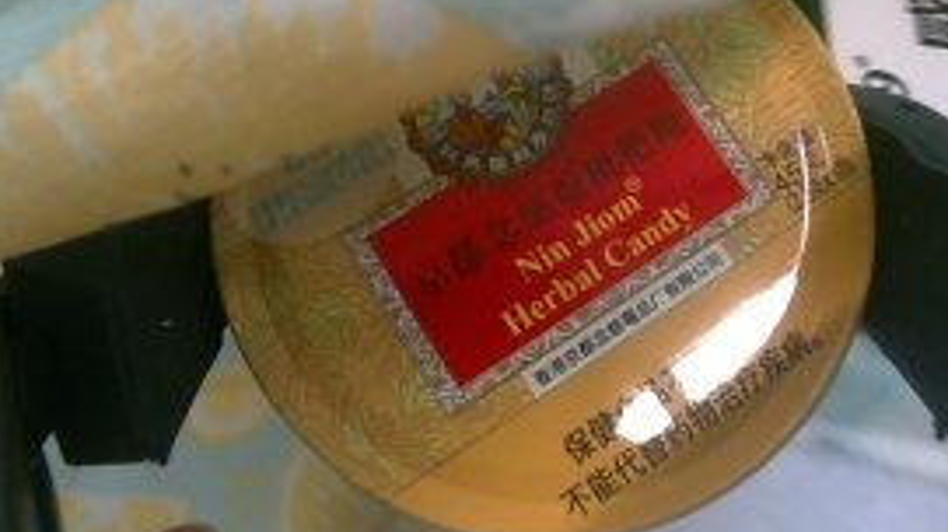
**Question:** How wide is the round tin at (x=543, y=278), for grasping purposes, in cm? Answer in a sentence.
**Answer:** The true width of the round tin at (x=543, y=278) is 6.1 centimeters.

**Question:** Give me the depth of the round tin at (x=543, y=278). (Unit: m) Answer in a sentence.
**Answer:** The estimated depth of the round tin at (x=543, y=278) from the camera is 0.071 meters.

